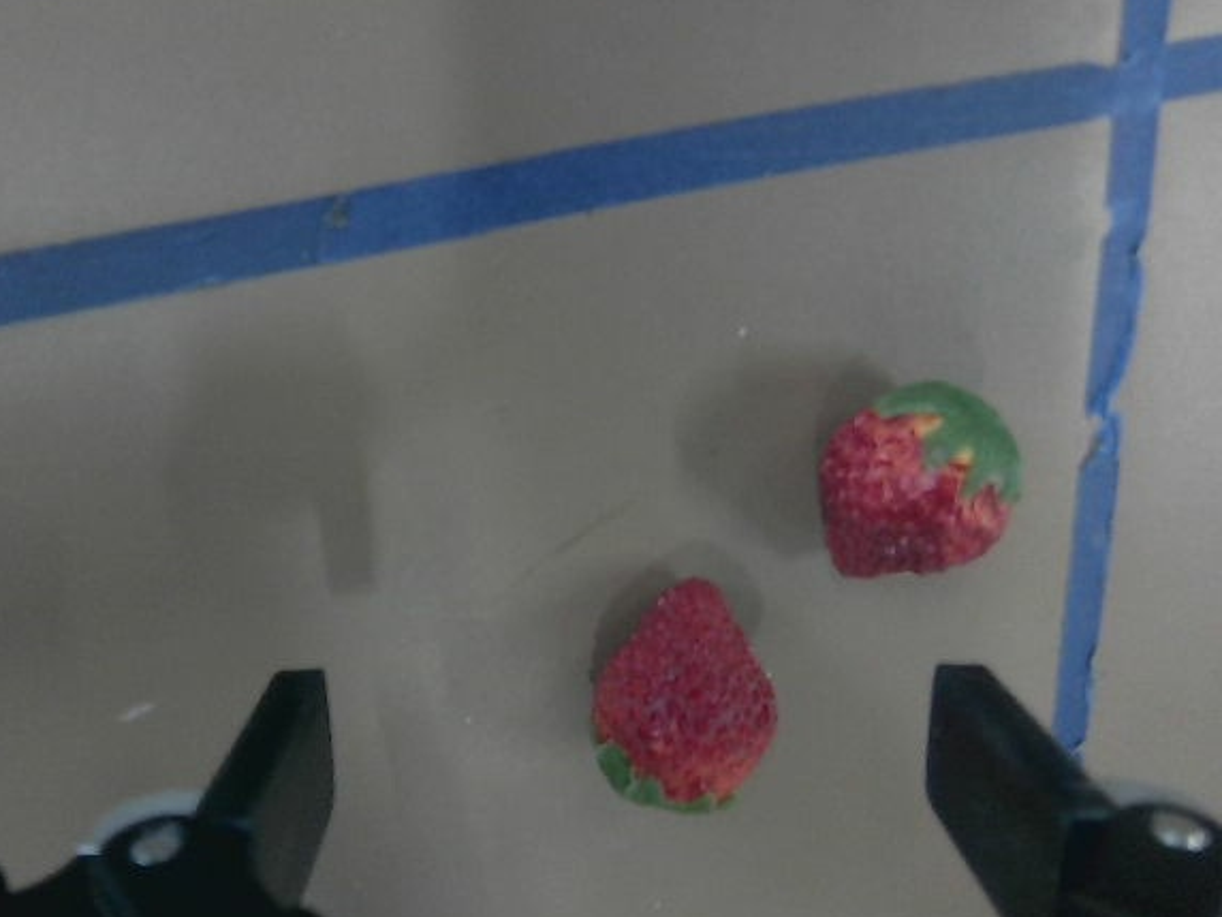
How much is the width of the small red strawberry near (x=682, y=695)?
3.0 cm
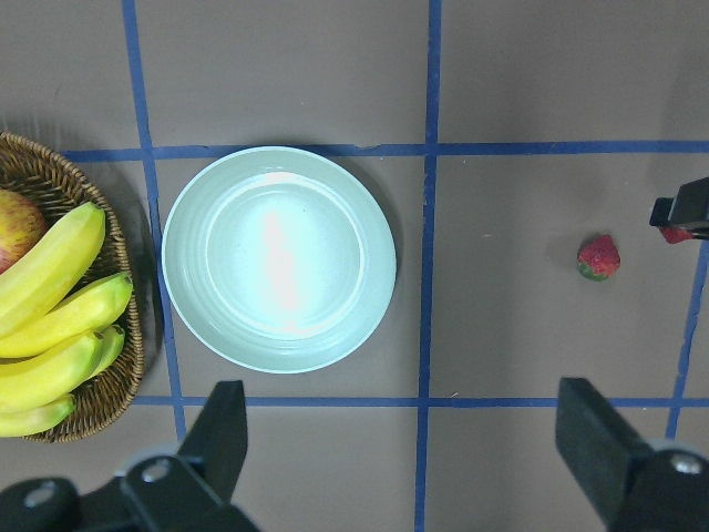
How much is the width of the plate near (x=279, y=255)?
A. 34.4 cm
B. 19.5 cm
B
